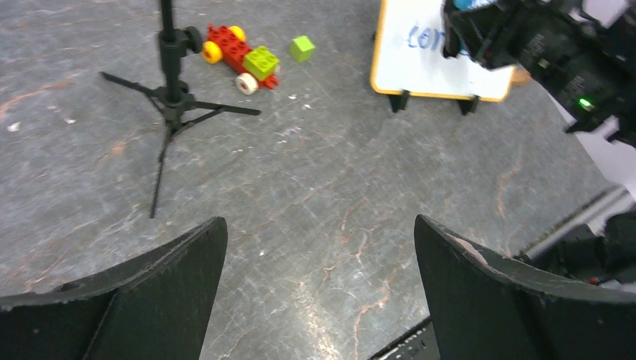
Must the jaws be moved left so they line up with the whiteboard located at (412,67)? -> No.
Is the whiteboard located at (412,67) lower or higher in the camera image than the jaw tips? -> The whiteboard located at (412,67) is higher in the camera image.
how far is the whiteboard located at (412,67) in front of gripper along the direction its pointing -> I'd say 37.9 cm.
